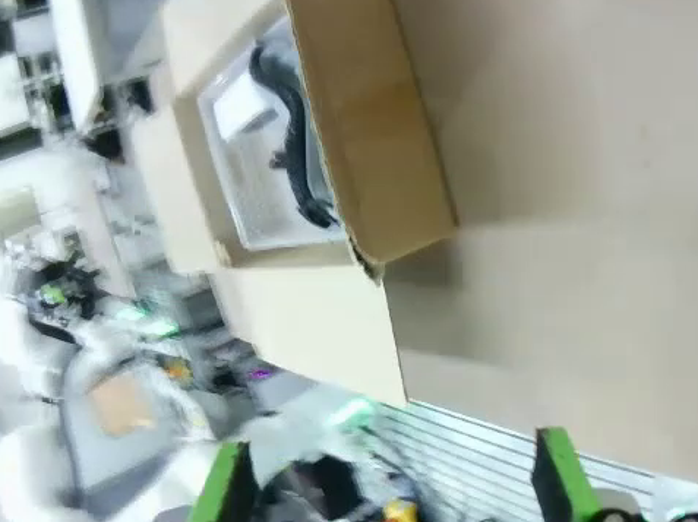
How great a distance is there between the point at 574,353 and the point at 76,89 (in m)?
1.974

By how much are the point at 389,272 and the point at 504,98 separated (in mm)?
261

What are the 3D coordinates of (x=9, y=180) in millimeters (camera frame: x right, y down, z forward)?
(-3739, -941, 4966)

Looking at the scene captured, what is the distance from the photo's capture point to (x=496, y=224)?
447mm

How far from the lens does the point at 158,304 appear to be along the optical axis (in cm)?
236.6

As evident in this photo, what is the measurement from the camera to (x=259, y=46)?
513 millimetres

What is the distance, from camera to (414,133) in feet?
1.491

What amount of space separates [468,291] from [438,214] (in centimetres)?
8.7

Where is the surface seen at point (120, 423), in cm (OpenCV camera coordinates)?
(-138.7, 95.7, 288.7)

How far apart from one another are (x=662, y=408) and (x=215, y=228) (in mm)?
578

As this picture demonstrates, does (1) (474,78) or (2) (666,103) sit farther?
(1) (474,78)

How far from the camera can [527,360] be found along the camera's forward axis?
1.531 feet

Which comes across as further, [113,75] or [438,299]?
[113,75]

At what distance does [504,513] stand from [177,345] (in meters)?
1.806

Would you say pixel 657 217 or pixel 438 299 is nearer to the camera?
pixel 657 217

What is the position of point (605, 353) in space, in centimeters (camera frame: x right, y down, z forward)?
(20.8, 7.3, 39.0)

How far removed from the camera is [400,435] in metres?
0.976

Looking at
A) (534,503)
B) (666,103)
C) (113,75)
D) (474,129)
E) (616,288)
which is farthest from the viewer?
(113,75)

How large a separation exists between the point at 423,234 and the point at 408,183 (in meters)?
0.046

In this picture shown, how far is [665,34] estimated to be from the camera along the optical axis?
0.894 ft

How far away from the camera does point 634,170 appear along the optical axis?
32.5cm

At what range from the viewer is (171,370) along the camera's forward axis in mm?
2486

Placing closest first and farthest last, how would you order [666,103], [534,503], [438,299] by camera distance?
1. [666,103]
2. [438,299]
3. [534,503]
